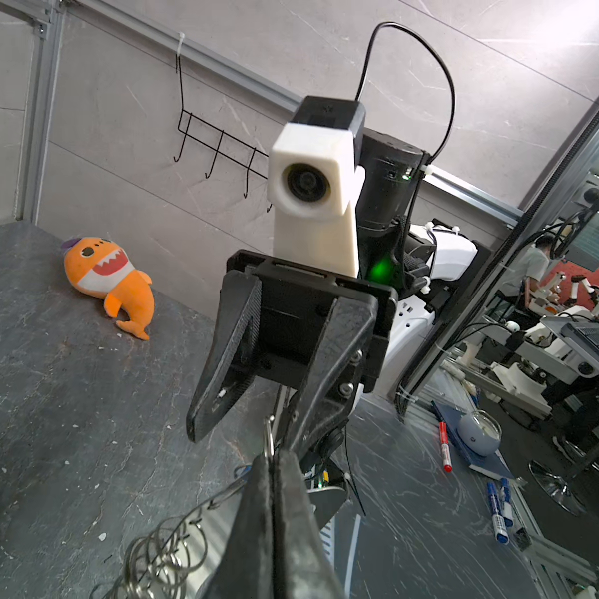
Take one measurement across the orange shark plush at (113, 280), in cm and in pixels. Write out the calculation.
True span ≈ 21.4 cm
Endpoints: (68, 240), (152, 316)
Span in pixels = √((152 - 68)² + (316 - 240)²) = 113 px
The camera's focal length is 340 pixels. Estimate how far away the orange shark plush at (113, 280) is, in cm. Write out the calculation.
Depth = focal length · true span / span in pixels = 340 · 21.4 / 113 = 64.4 cm
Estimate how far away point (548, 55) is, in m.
0.573
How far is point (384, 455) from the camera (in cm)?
66.5
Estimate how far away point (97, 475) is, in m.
0.417
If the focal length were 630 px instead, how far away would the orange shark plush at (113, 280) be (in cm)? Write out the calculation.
Depth = focal length · true span / span in pixels = 630 · 21.4 / 113 = 119.3 cm
